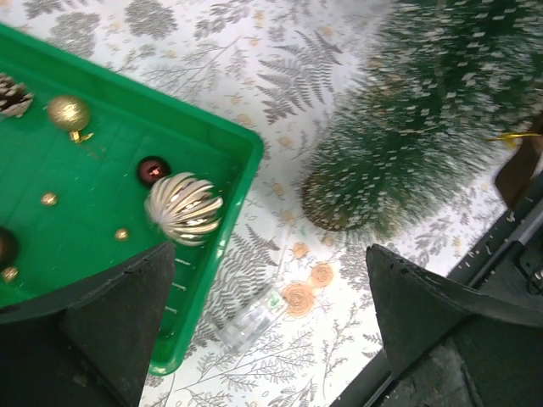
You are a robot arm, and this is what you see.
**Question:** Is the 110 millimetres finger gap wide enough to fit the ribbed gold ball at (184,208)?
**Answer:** Yes.

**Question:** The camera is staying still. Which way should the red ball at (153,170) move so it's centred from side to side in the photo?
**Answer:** Right.

